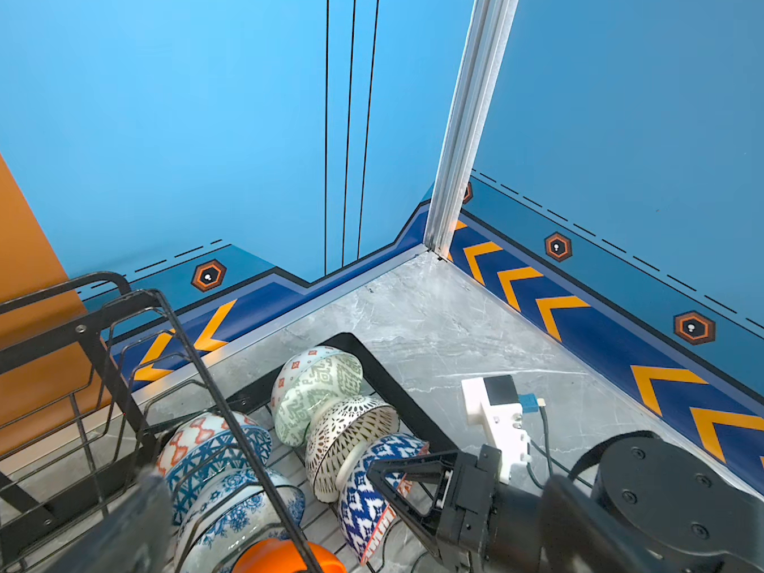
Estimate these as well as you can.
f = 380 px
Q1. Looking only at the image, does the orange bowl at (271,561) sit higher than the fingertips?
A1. No.

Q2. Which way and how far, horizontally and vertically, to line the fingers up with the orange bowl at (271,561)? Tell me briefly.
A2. 64 mm left and 223 mm down, roughly.

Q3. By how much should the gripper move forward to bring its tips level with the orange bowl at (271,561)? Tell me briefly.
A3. The orange bowl at (271,561): 110 mm.

